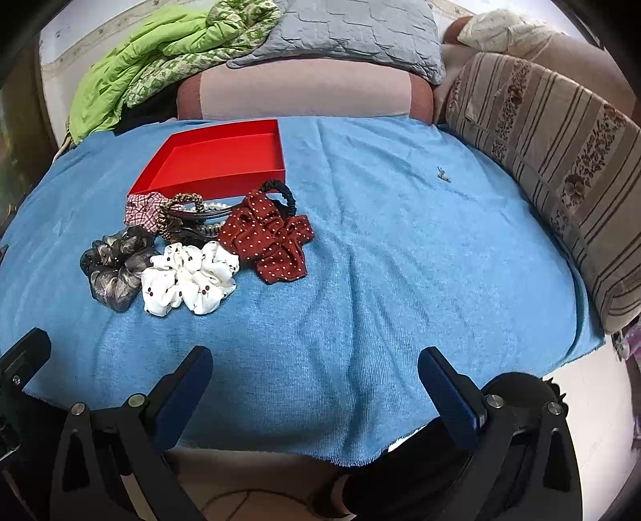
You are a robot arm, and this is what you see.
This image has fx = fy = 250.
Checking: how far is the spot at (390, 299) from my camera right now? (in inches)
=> 8.6 inches
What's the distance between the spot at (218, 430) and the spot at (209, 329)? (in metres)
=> 0.083 metres
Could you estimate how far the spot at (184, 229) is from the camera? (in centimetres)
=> 22.6 centimetres
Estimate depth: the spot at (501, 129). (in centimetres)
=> 39.5 centimetres
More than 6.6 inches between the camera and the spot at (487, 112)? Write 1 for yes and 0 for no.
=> 1
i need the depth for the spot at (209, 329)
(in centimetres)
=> 18.9 centimetres
